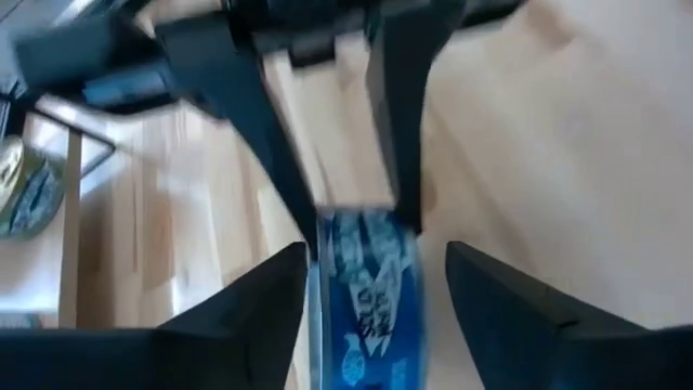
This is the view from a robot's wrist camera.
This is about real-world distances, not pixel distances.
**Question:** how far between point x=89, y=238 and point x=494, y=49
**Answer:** Straight line: 0.388 metres.

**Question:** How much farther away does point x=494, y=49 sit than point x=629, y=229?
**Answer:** About 0.057 metres.

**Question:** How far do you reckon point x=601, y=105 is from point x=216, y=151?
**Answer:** Approximately 0.270 metres.

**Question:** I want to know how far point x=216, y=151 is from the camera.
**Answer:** Depth: 0.297 metres.

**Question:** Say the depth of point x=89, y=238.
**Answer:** Roughly 0.340 metres from the viewpoint.

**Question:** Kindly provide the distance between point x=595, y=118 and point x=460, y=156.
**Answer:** About 0.067 metres.

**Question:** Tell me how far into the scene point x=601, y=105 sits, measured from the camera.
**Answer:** The depth is 0.176 metres.

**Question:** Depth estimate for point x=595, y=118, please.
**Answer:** Around 0.175 metres.

